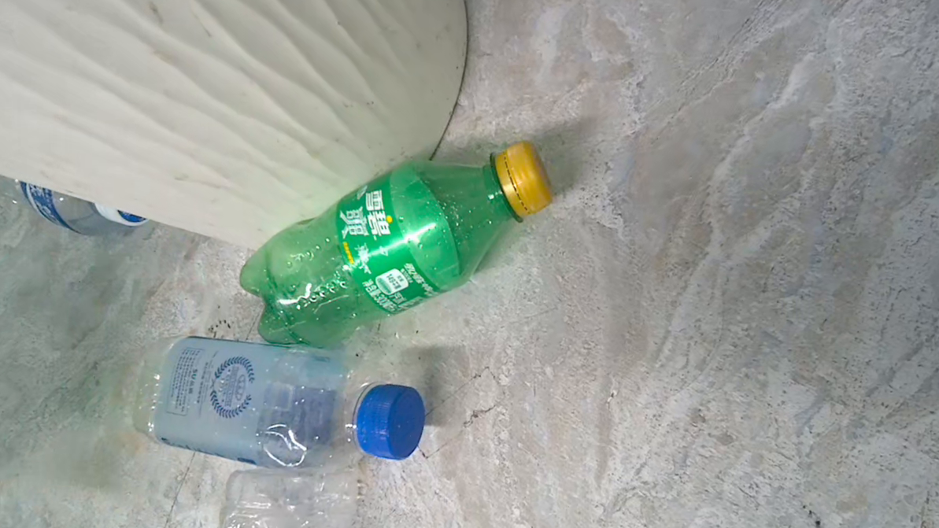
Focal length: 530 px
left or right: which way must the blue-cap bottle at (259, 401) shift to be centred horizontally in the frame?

Right.

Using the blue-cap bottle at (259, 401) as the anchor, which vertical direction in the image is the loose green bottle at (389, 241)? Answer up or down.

Up.

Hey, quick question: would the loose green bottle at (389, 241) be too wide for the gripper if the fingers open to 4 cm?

Yes.

